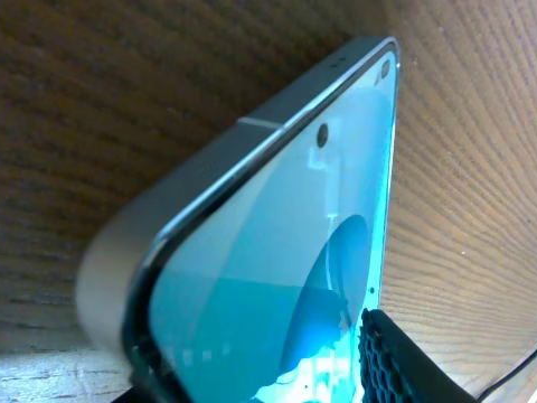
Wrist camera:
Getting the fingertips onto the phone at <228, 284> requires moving 1.1 cm left, 3.0 cm up and 1.9 cm back.
